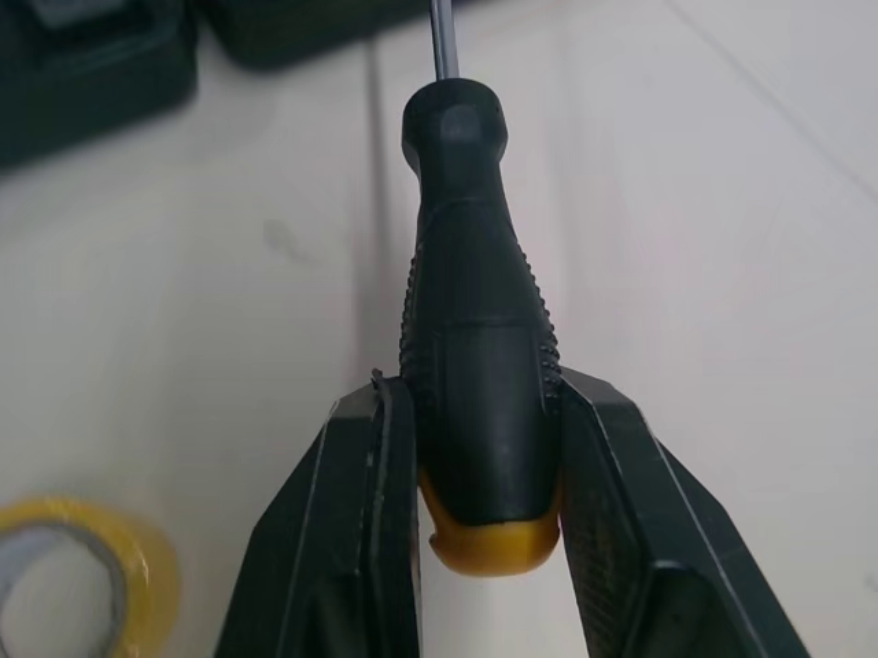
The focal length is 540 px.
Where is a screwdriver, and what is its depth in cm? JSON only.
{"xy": [480, 369], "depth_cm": 8.0}
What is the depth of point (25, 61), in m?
0.158
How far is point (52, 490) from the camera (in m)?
0.132
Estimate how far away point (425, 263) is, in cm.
9.1
